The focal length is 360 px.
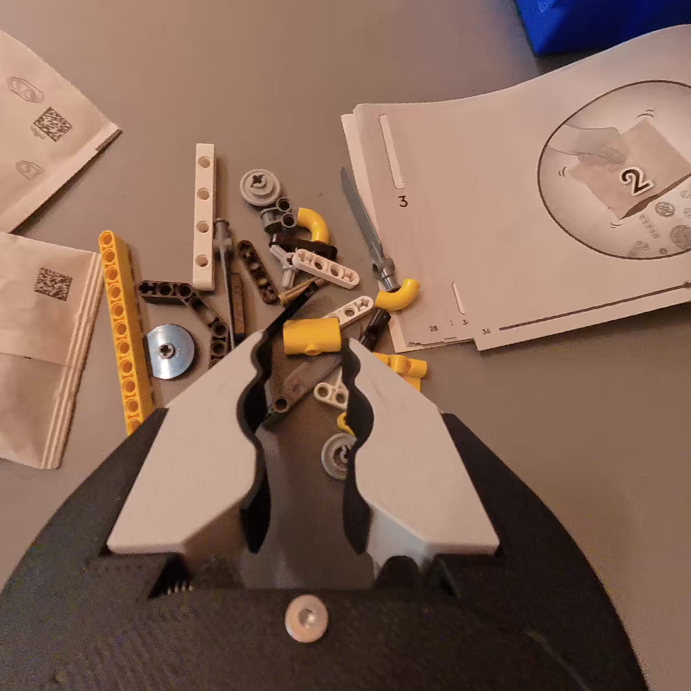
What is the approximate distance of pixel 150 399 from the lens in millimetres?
139

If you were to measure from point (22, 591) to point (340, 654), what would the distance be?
0.166 feet

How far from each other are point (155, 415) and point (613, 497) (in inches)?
7.64

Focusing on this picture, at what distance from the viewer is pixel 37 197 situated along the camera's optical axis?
0.150m

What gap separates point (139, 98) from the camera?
0.176 m

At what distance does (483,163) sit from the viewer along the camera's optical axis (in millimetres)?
195

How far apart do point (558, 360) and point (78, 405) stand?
0.706 ft

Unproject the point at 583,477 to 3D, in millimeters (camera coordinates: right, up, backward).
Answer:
(106, -61, -168)

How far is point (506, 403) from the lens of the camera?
17.0cm

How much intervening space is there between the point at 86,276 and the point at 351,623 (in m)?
0.164

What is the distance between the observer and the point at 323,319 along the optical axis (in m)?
0.157

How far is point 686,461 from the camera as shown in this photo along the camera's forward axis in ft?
0.587

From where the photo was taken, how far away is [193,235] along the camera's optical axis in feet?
0.536

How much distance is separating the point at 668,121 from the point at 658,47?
3.6 cm

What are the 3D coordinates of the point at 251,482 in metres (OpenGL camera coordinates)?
(-0.020, -0.029, -0.071)

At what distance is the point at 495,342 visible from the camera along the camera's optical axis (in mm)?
169

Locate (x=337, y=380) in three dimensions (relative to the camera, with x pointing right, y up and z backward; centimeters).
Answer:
(-0.4, -1.6, -15.6)

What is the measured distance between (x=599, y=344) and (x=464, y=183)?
102mm
